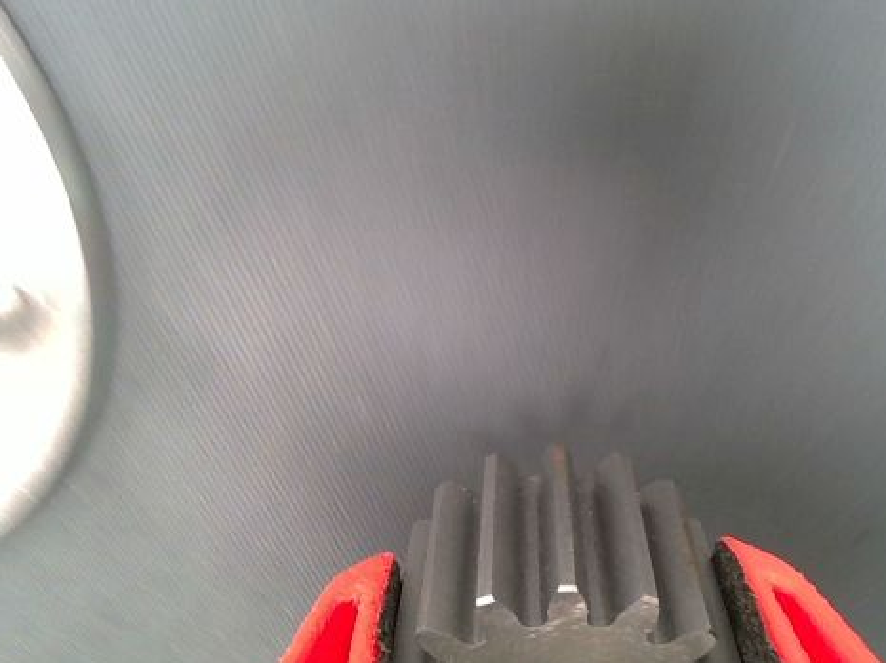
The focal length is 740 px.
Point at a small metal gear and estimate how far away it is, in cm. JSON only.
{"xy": [566, 646], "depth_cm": 7.8}
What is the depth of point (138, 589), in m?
0.141
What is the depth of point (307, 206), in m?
0.107
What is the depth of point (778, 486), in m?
0.130
